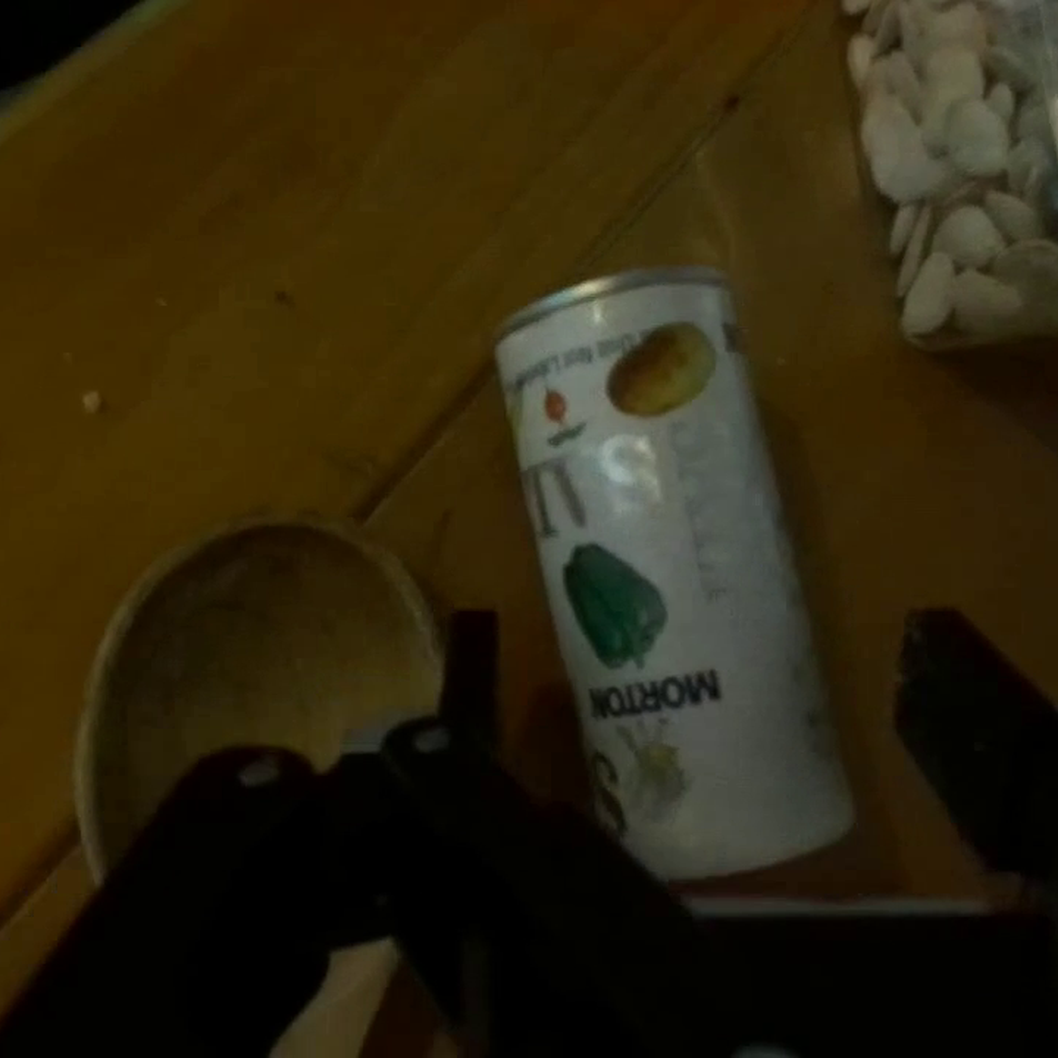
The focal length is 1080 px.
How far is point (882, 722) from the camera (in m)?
0.21
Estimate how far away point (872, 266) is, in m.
0.23
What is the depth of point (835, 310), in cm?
22.3
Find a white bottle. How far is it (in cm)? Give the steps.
Pixel: (682, 587)
Edges: (601, 278), (740, 872)
Size in the image = √((740 − 601)² + (872 − 278)²) = 610 px
Real size ≈ 8.9 cm
Distance from the camera = focal length × real size / size in the image = 1080 × 8.9 / 610 = 15.8 cm
